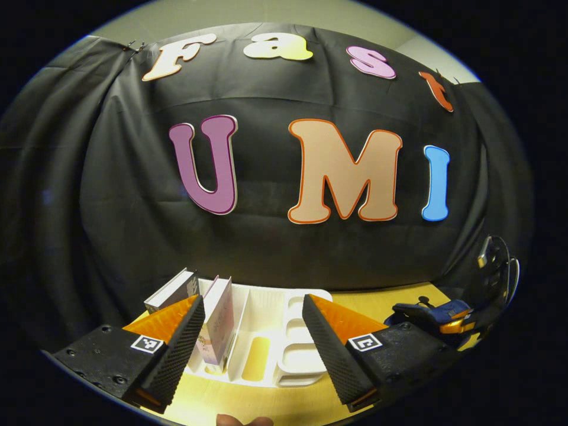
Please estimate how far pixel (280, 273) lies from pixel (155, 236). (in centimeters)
approx. 45.4 cm
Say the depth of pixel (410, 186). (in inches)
approx. 20.0 in
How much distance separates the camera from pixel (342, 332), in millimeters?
approx. 84 mm
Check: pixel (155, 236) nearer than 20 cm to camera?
no
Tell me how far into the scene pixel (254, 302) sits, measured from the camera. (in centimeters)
approx. 39.4 cm
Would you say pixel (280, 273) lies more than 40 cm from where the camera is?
yes
